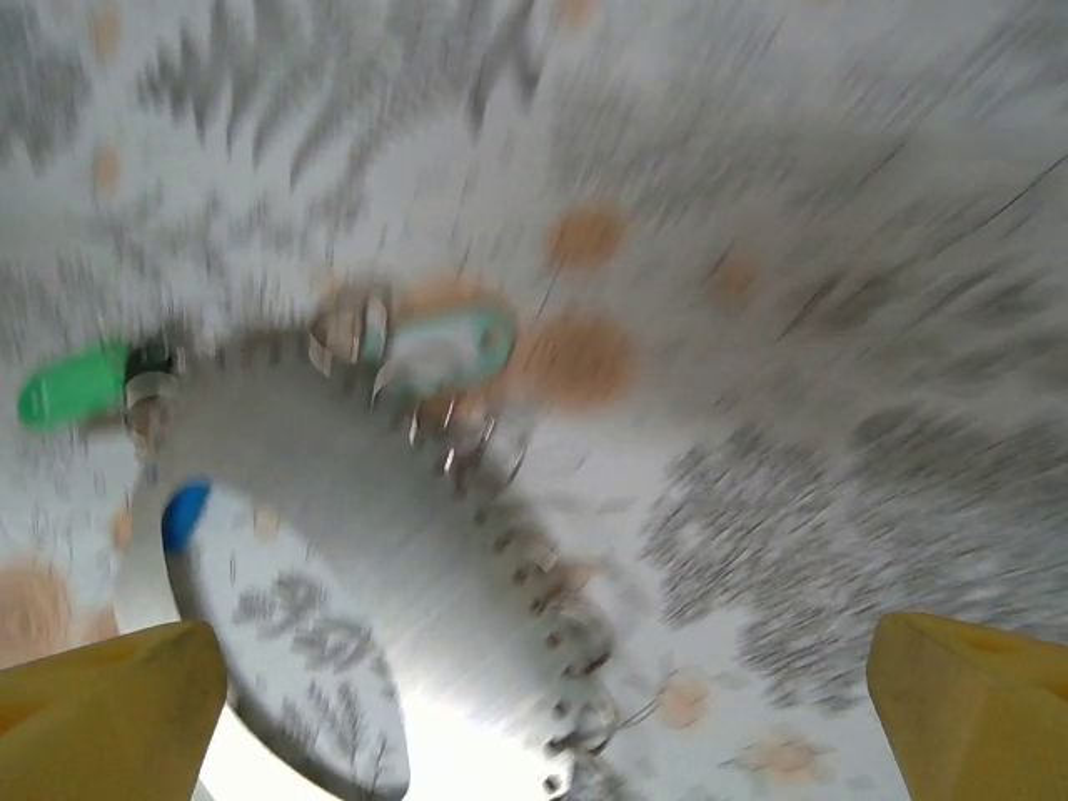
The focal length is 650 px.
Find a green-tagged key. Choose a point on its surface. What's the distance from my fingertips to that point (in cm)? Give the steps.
Where the fingertips would meet: pixel (547, 648), depth: about 9.3 cm
Green-tagged key: pixel (79, 387), depth: about 22.2 cm
Forward = object depth - fingertip depth = 22.2 - 9.3 = 12.9 cm
Right of the fingertips: about -16.0 cm
Down from the fingertips: about -4.0 cm
Straight-line distance = sqrt(forward^2 + right^2 + down^2) = sqrt(12.9^2 + (-16.0)^2 + (-4.0)^2) = 20.9 cm
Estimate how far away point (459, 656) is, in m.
0.188
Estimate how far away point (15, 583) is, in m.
0.221
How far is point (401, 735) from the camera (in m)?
0.188
